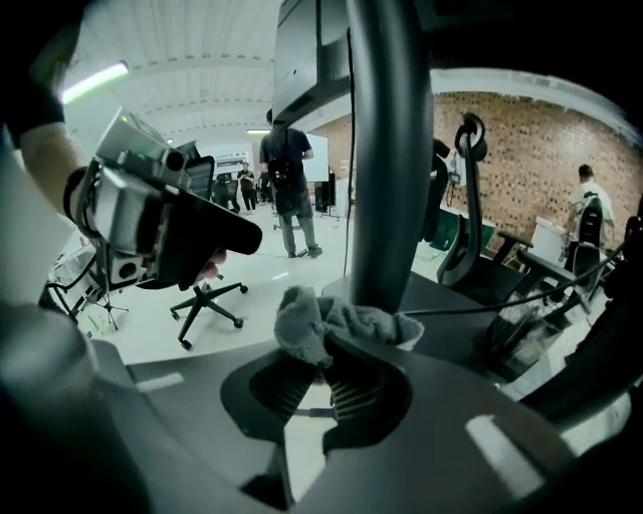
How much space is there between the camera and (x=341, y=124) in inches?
115.82

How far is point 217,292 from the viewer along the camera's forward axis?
1.031 metres

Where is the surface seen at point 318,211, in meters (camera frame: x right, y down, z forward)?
(-0.095, -1.258, 3.894)

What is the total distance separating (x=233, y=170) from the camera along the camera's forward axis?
163.54 inches

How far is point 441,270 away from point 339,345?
85.2cm

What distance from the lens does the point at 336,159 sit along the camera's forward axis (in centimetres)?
323.4

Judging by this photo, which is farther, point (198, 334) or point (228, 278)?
point (228, 278)

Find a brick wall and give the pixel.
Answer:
(523, 152)

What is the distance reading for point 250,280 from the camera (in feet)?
4.578

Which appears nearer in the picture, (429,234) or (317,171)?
(429,234)

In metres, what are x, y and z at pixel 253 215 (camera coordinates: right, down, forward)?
(-1.959, -1.247, 4.025)

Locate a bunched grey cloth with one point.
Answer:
[347, 323]

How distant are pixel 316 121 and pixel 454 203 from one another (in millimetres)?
4041

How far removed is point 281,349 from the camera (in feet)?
0.246

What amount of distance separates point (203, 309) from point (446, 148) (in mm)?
2937

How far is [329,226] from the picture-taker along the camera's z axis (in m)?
2.910

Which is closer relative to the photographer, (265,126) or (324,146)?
(324,146)

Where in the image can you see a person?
(298, 151)

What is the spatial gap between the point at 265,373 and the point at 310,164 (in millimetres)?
3168

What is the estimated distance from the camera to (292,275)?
4.819 ft
